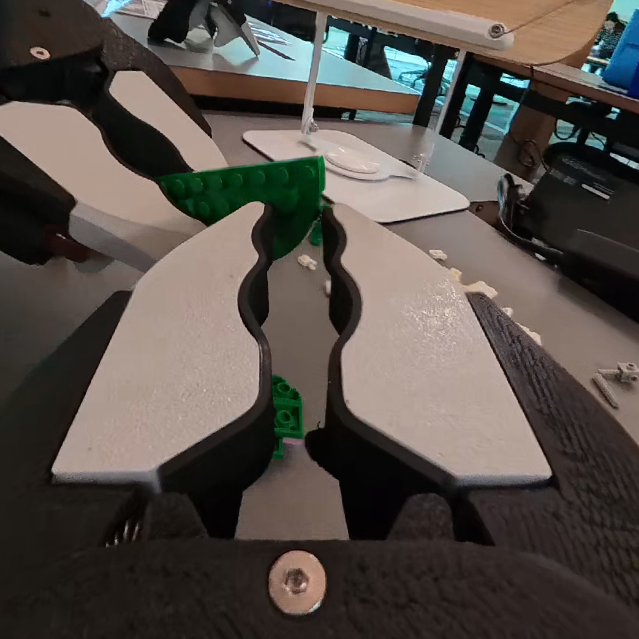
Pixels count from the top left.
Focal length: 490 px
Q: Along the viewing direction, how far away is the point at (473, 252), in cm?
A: approx. 42.2 cm
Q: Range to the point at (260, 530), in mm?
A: approx. 192 mm
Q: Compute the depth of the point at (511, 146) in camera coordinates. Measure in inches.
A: approx. 109.5 in
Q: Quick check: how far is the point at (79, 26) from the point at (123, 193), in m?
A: approx. 0.078 m
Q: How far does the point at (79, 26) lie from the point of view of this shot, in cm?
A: approx. 16.4 cm
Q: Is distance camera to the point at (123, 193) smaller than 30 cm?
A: yes
